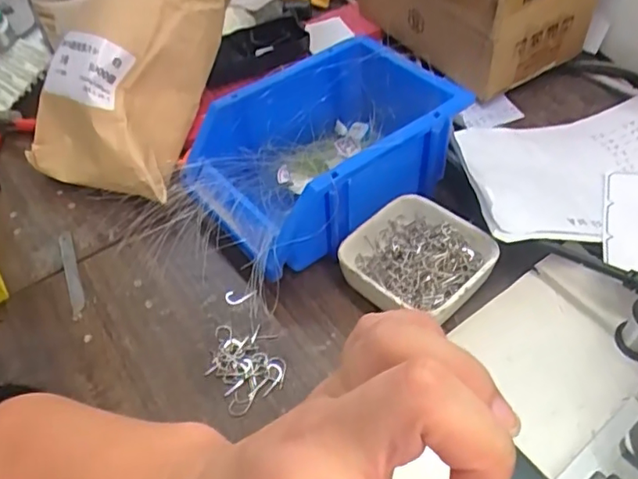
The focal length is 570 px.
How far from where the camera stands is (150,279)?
396 mm

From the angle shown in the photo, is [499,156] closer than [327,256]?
No

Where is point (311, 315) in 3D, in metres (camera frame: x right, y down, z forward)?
(-0.005, 0.050, 0.371)

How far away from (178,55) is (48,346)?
8.60 inches

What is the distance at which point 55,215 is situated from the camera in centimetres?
46.2

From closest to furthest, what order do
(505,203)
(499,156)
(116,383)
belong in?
(116,383) < (505,203) < (499,156)

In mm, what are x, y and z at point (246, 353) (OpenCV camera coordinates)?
(-45, 71, 351)

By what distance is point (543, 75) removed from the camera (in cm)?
50.7

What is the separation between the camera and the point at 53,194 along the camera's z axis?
1.546 feet

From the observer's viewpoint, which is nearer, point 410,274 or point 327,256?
point 410,274

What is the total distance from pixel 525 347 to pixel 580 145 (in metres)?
0.202

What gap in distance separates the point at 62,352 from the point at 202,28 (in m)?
0.264

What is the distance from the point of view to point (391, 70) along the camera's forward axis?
1.414ft

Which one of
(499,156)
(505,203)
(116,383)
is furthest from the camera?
(499,156)

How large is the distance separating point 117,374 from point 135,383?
0.045 ft

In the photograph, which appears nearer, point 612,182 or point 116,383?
point 116,383

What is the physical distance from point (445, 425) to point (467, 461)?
12 millimetres

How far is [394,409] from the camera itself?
0.155 m

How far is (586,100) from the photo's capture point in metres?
0.495

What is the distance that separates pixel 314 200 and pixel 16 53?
1.333 ft

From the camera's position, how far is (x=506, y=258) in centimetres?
36.2

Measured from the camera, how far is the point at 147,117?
436mm

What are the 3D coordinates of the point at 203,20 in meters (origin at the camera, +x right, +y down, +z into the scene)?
(-0.089, -0.169, 0.436)
